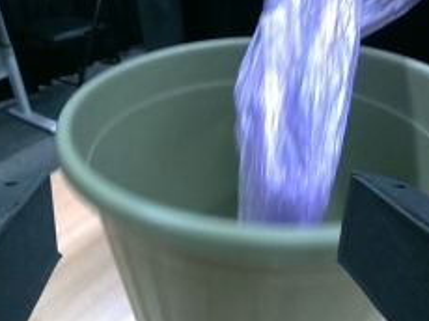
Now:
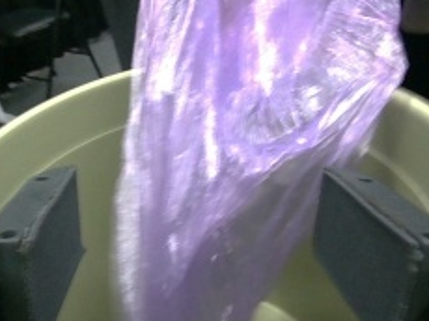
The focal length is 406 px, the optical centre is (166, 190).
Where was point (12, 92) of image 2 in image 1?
[40, 94]
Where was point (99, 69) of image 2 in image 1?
hidden
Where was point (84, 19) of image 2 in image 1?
[117, 33]
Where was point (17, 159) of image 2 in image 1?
[118, 94]
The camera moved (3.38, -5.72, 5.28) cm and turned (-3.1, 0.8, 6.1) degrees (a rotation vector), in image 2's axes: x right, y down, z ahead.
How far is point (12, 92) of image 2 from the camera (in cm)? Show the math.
In image 1: (40, 94)
Lens distortion: small
Corrected for the turn = (40, 94) rotated by (3.1, -0.8, -6.1) degrees = (21, 85)
Disparity in x = 21 - 12 = 9 px, too small to triangulate
Depth ≈ 221.3 cm
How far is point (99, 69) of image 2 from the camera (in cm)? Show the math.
In image 1: hidden, so can't triangulate
Depth ≈ 218.6 cm
